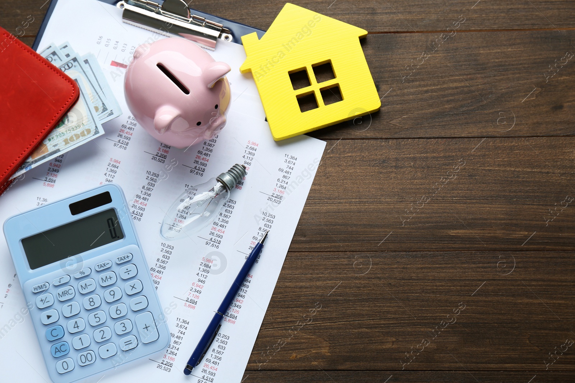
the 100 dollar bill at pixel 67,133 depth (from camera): 40 centimetres.
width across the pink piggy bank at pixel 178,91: 9 centimetres.
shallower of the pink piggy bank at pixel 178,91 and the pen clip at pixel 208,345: The pink piggy bank.
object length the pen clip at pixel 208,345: 4 centimetres.
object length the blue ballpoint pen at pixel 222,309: 14 centimetres.
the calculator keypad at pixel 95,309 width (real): 10 centimetres.
